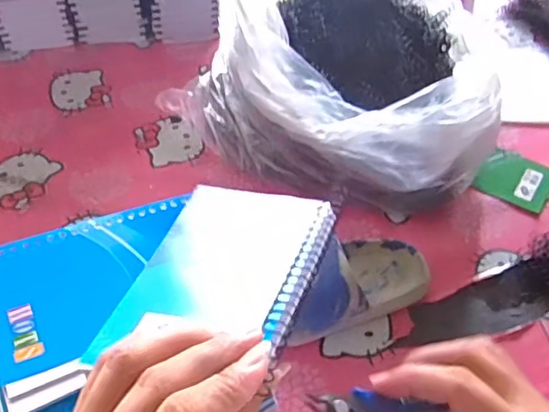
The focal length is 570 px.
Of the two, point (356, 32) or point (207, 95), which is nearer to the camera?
point (356, 32)

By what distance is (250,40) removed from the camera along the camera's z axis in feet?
1.82

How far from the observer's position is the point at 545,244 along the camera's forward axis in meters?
0.56

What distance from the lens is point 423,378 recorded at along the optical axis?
0.878 ft

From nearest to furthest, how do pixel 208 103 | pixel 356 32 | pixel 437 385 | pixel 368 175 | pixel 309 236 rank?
pixel 437 385, pixel 309 236, pixel 368 175, pixel 356 32, pixel 208 103

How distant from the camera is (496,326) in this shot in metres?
0.52

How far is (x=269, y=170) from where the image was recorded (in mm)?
617

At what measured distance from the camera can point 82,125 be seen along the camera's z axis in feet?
2.25

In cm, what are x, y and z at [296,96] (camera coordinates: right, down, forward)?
(2.0, -10.1, 52.5)

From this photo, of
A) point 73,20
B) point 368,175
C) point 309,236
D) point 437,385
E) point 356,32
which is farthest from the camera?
point 73,20

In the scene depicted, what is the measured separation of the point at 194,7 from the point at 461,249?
18.77 inches

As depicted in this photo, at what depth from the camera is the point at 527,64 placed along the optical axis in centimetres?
83.0

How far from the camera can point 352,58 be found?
1.952 ft

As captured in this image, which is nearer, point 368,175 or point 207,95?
point 368,175

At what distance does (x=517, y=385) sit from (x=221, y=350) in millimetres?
148

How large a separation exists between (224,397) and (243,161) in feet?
1.48

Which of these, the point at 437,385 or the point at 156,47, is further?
the point at 156,47

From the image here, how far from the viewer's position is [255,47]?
21.70 inches

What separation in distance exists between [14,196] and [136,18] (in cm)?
31.2

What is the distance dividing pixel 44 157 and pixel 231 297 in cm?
46.0

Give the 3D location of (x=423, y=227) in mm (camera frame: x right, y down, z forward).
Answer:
(157, 23, 597)

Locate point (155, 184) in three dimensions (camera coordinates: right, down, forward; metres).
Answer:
(-0.131, -0.024, 0.623)

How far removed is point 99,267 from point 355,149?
0.954 ft
